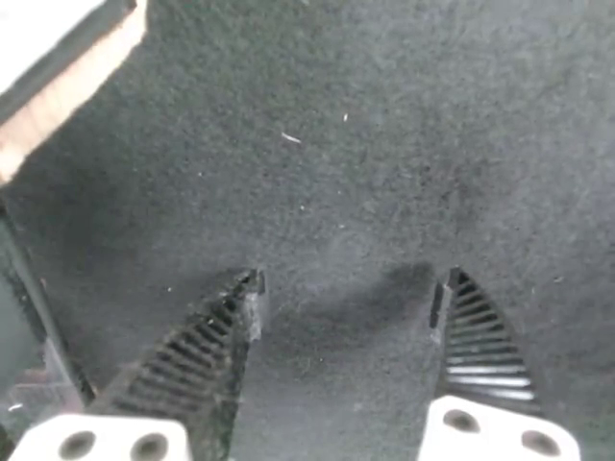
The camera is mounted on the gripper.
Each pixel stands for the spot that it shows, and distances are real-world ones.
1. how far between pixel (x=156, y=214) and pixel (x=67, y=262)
Approx. 3.4 centimetres.
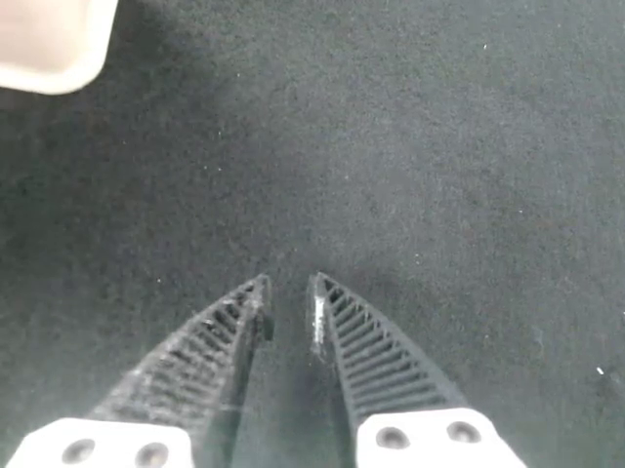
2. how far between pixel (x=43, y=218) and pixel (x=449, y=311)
Approx. 14.9 centimetres.
